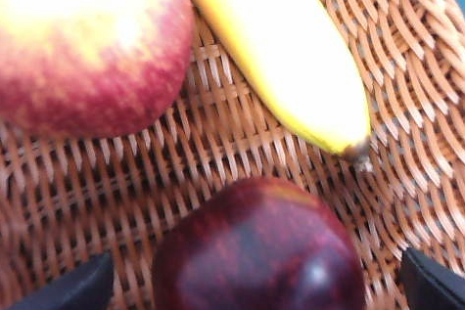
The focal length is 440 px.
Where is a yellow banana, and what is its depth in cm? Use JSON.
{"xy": [266, 38], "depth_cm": 15.1}
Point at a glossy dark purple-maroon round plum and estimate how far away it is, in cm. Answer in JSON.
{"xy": [258, 284], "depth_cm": 10.6}
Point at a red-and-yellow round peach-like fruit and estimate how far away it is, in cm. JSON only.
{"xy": [64, 23], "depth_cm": 11.2}
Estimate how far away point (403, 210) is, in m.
0.17
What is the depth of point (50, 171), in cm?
16.5
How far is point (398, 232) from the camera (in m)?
0.17
